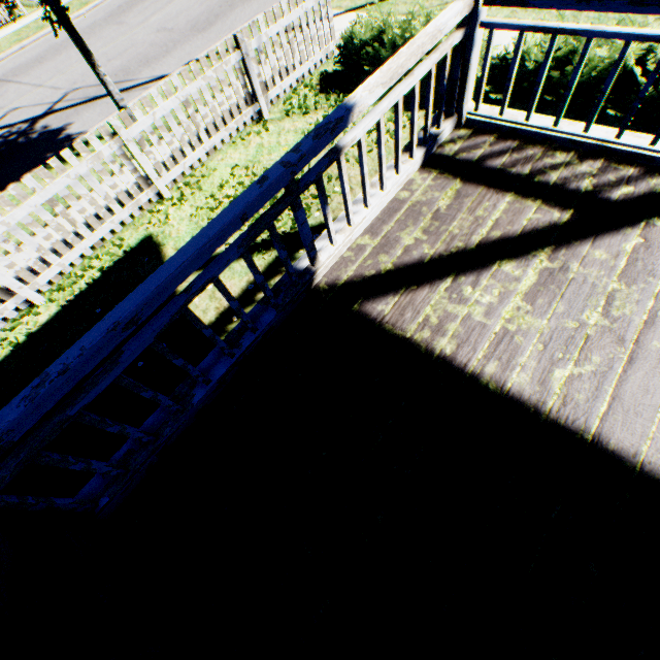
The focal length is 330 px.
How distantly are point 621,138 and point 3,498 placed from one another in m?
5.11

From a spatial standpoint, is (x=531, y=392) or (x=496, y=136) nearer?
(x=531, y=392)

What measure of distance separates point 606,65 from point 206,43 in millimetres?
9283

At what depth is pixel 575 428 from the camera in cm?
202

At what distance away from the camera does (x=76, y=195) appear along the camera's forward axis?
19.8 feet

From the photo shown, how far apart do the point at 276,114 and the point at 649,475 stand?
7279 millimetres

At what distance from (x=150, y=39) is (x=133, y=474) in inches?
503

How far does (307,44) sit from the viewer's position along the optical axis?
21.0 ft

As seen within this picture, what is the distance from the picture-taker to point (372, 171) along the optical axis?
5047mm

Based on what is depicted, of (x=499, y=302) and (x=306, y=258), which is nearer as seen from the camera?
(x=499, y=302)

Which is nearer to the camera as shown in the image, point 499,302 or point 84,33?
point 499,302

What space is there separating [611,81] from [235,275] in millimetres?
4207

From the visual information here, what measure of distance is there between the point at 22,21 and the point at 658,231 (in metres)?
21.7

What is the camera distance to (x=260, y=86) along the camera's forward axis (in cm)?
605

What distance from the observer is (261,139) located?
19.8ft

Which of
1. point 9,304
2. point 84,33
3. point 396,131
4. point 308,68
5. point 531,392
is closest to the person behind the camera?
point 531,392

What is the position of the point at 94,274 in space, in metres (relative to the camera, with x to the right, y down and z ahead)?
(-3.54, -0.83, 4.96)

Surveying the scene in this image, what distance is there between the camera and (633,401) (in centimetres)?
203

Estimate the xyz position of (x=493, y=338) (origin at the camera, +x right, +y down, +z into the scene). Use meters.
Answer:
(1.18, 0.06, 2.38)

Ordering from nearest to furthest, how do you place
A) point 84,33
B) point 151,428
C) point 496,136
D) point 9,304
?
point 151,428 < point 496,136 < point 9,304 < point 84,33

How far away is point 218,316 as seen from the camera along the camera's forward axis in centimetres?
421

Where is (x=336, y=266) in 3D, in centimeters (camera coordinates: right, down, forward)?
(6, -57, 297)

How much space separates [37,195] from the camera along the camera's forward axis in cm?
431
